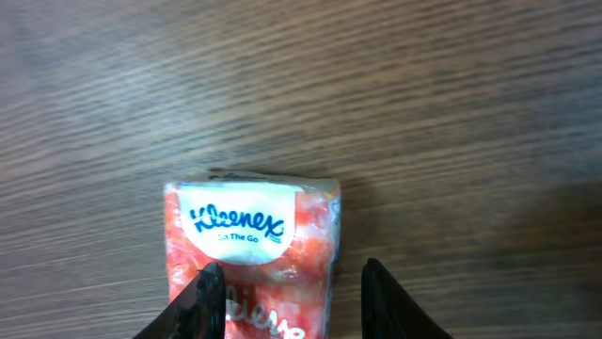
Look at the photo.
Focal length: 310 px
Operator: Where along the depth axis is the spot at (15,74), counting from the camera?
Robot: 13.5 centimetres
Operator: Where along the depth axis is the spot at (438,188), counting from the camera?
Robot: 10.5 centimetres
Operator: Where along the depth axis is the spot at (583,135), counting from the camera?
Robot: 9.5 centimetres
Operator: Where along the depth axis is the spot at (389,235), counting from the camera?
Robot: 11.0 centimetres
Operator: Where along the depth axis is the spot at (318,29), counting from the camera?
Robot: 10.7 centimetres
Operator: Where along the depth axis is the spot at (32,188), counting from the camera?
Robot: 13.9 centimetres
